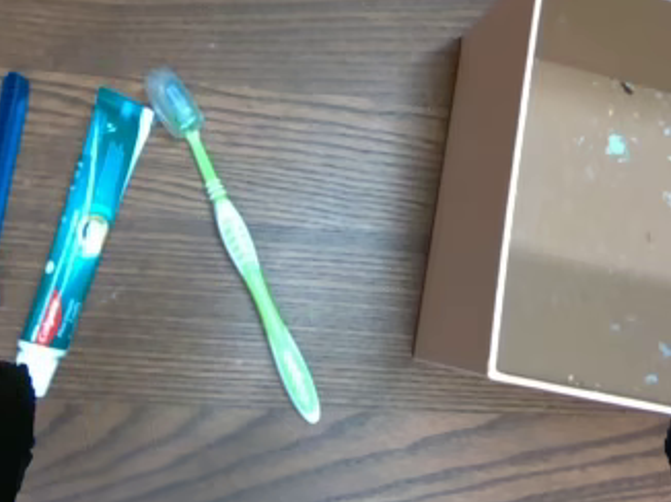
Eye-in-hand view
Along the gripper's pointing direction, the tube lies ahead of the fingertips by 23.2 cm.
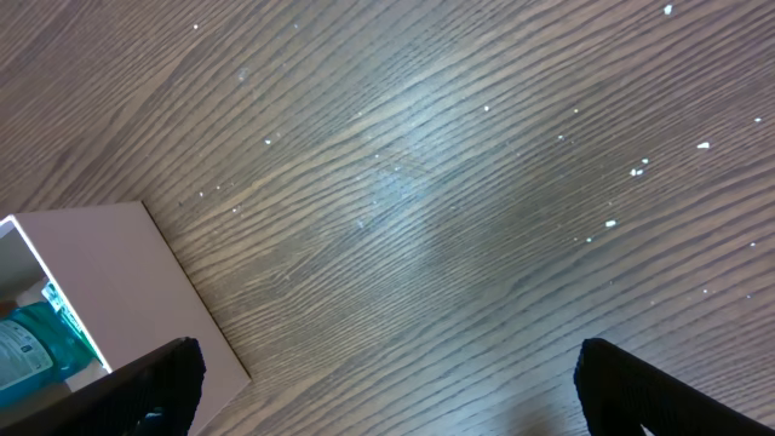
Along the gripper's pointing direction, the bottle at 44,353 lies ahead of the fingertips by 17.8 cm.
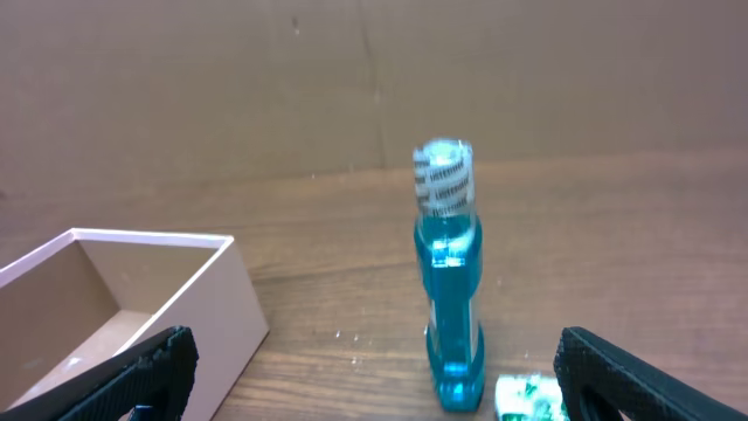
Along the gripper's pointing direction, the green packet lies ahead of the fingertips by 9.0 cm.
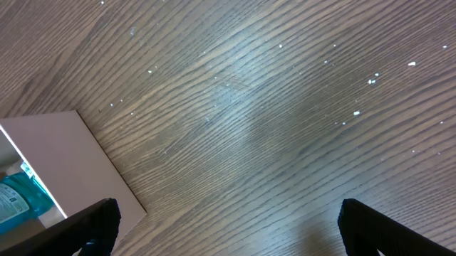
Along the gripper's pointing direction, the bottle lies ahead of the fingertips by 18.2 cm.
